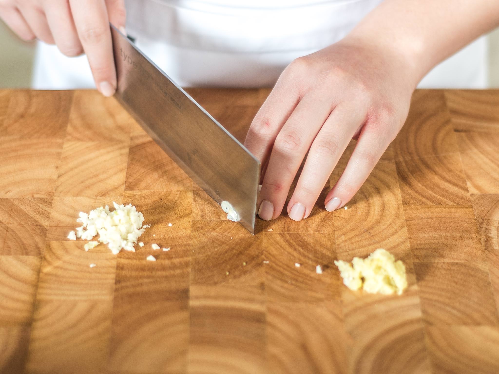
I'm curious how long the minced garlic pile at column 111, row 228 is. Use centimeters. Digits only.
5.1

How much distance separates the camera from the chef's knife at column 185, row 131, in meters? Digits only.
0.452

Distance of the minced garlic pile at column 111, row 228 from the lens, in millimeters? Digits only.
431

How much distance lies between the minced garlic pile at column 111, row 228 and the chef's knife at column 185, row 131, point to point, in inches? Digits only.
3.2

